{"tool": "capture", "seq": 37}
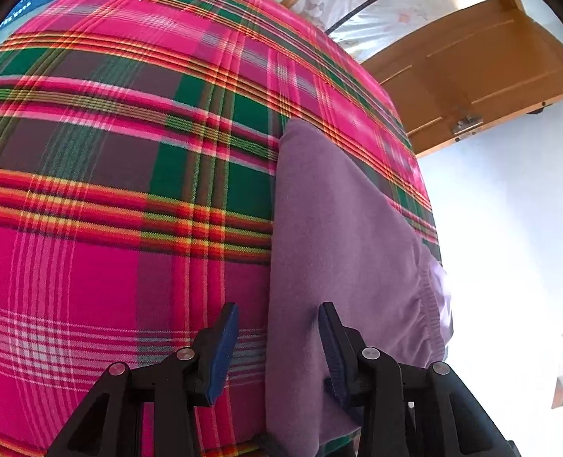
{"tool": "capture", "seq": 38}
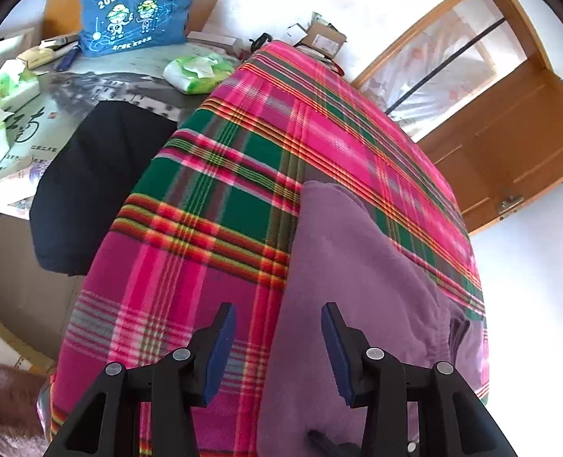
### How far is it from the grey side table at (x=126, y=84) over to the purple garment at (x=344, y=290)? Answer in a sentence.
The direct distance between the grey side table at (x=126, y=84) and the purple garment at (x=344, y=290) works out to 47.7 centimeters.

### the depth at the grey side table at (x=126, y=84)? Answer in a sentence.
The grey side table at (x=126, y=84) appears at a camera distance of 31.1 centimeters.

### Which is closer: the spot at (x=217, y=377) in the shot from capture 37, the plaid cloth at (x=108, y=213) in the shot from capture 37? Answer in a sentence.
From the camera's viewpoint, the closer of the spot at (x=217, y=377) in the shot from capture 37 and the plaid cloth at (x=108, y=213) in the shot from capture 37 is the spot at (x=217, y=377) in the shot from capture 37.

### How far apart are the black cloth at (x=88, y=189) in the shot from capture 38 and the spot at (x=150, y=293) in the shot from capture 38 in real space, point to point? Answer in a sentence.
Taking depth into account, the black cloth at (x=88, y=189) in the shot from capture 38 and the spot at (x=150, y=293) in the shot from capture 38 are 17.7 centimeters apart.

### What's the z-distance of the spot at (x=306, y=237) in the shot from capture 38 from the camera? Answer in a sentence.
Judging by eye, the spot at (x=306, y=237) in the shot from capture 38 is 15.6 centimeters from the camera.

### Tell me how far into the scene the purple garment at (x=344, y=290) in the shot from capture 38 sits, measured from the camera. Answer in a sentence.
The image puts the purple garment at (x=344, y=290) in the shot from capture 38 at a depth of 14.9 centimeters.

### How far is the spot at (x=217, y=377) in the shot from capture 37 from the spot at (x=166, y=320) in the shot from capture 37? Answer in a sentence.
Between the spot at (x=217, y=377) in the shot from capture 37 and the spot at (x=166, y=320) in the shot from capture 37, the distance is 4.4 centimeters.

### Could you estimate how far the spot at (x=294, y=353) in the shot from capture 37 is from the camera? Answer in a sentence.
The spot at (x=294, y=353) in the shot from capture 37 has a depth from the camera of 11.5 centimeters.

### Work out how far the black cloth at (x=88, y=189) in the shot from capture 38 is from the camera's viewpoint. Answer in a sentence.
The distance from the camera to the black cloth at (x=88, y=189) in the shot from capture 38 is 19.3 centimeters.

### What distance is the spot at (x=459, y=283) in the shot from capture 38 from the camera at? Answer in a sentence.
The distance from the camera to the spot at (x=459, y=283) in the shot from capture 38 is 37.2 centimeters.

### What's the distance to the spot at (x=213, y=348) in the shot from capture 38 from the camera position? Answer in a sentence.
The image puts the spot at (x=213, y=348) in the shot from capture 38 at a depth of 7.8 centimeters.

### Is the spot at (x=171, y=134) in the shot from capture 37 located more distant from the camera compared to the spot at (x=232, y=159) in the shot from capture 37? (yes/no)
No

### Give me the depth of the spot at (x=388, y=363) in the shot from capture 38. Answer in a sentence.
The spot at (x=388, y=363) in the shot from capture 38 lies at roughly 6.6 centimeters from the camera.

